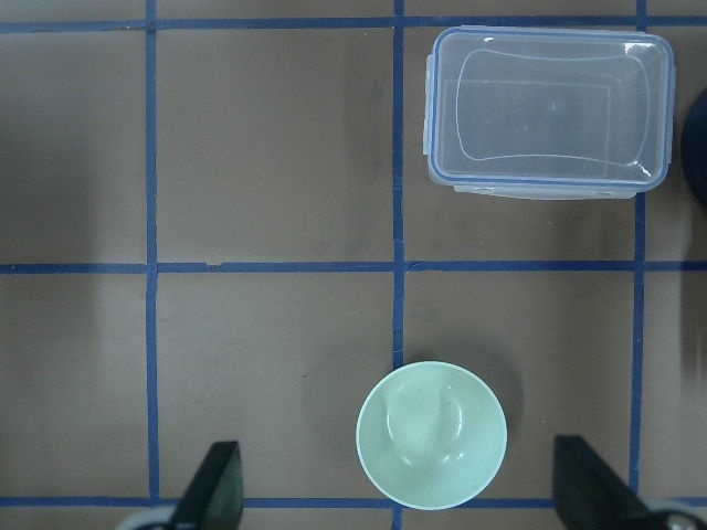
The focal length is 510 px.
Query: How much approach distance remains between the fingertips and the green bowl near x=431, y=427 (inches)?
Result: 13.0in
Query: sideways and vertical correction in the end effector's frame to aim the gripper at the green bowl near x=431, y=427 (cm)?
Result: Right: 6.1cm, down: 13.9cm
